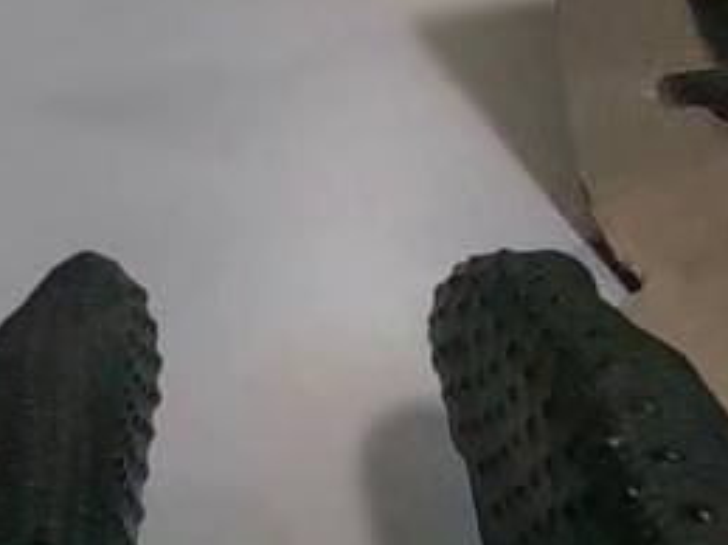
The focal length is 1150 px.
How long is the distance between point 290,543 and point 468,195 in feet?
0.216

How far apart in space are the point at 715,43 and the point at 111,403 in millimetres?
110

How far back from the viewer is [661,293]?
14.3 cm

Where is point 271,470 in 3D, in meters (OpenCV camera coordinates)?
(-0.010, 0.022, 0.127)

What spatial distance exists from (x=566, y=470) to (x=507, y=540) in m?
0.012

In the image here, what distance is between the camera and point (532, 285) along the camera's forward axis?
0.089 m

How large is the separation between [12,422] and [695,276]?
0.097 metres

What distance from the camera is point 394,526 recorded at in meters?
0.124

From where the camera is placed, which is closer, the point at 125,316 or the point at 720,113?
the point at 125,316

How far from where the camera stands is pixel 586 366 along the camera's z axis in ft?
0.254

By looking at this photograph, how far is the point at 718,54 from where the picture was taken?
0.159 meters

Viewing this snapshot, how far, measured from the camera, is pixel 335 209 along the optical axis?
0.164m

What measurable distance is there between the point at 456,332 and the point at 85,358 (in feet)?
0.110

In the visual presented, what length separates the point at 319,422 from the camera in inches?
5.26

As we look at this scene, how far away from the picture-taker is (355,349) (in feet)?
0.474

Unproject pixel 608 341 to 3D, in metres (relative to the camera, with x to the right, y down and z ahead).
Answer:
(0.016, 0.005, 0.081)

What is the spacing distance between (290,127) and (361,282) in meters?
0.033

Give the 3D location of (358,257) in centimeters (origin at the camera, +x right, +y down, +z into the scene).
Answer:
(-0.1, -0.2, 15.8)

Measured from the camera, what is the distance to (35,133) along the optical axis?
168mm
